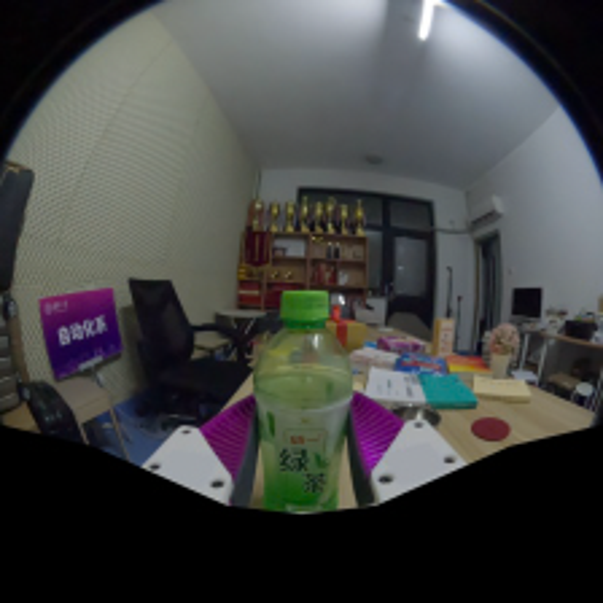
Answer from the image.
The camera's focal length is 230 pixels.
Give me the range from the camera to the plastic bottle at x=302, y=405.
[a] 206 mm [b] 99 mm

[b]

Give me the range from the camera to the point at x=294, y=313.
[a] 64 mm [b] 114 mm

[b]

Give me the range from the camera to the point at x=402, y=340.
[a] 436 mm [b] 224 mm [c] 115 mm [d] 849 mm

[d]

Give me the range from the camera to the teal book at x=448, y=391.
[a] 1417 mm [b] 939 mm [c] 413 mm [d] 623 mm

[c]

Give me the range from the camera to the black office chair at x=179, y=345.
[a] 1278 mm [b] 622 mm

[a]

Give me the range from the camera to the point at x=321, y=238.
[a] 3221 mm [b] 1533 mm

[a]

